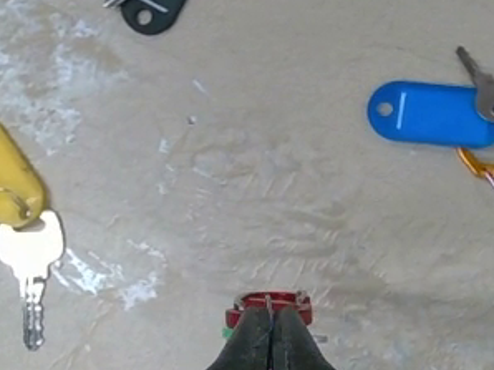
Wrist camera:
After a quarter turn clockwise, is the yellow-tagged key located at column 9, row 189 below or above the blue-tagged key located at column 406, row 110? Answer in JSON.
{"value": "above"}
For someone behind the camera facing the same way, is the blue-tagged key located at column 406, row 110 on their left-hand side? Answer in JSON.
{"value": "no"}
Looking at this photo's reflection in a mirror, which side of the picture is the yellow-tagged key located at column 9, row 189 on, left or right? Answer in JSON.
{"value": "right"}
